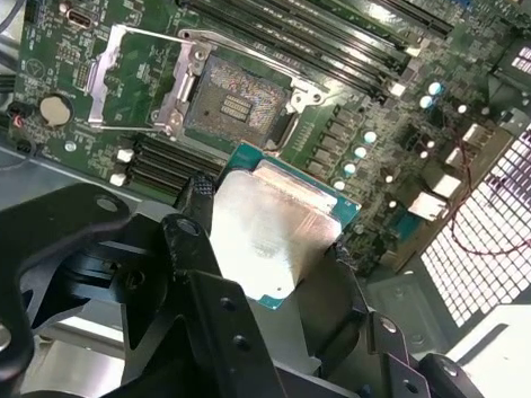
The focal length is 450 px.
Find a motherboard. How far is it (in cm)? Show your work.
Position in the image: (355, 83)
Endpoints: (11, 131), (471, 131)
Apparent size = 471 − 11 = 460 px
True size ≈ 31.8 cm
Distance = focal length × true size / apparent size = 450 × 31.8 / 460 = 31.1 cm
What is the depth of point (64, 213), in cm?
9.3
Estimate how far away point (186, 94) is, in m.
0.294
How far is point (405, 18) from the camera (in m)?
0.267
